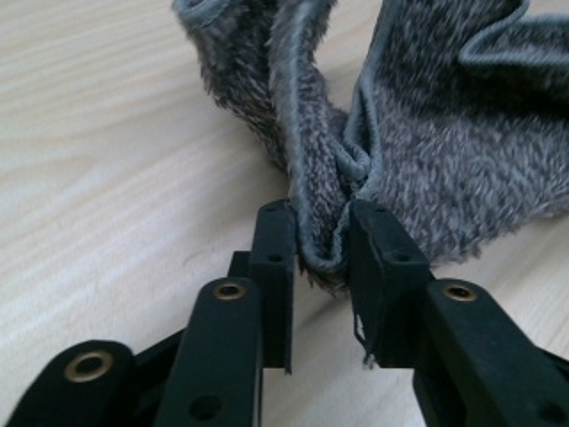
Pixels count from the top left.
Q: Compare the spot at column 393, row 45 with the spot at column 82, row 319: which one is closer to the camera?
A: the spot at column 82, row 319
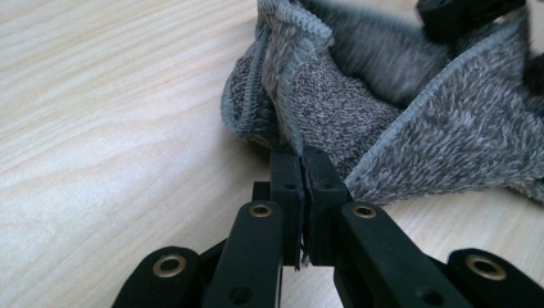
Q: Compare the spot at column 280, row 243 with the cloth located at column 334, row 116: which one is closer to the camera?
A: the spot at column 280, row 243
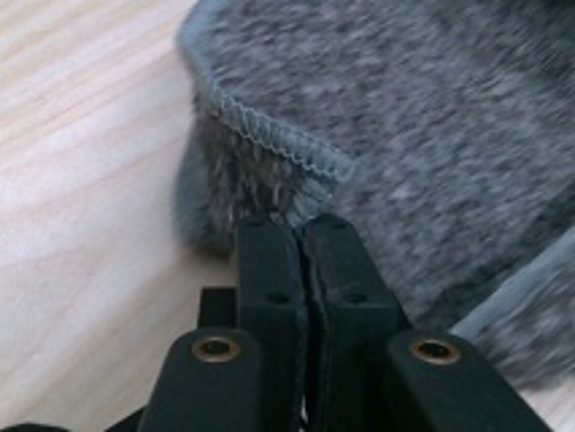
Q: Compare the spot at column 541, row 195 with the spot at column 144, row 382: which one is closer to the camera?
A: the spot at column 144, row 382
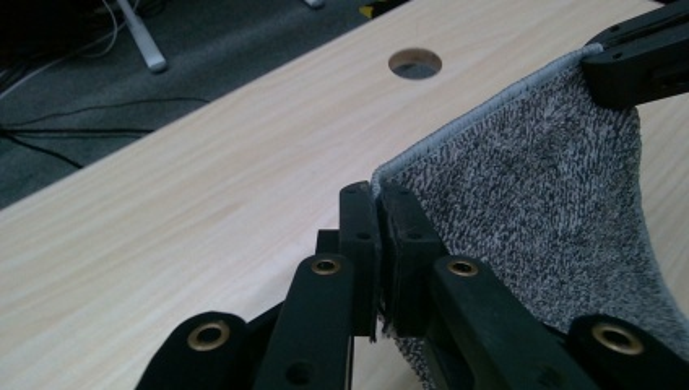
Q: Compare the towel located at column 537, row 202 with the spot at column 186, row 56: which one is closer to the camera?
A: the towel located at column 537, row 202
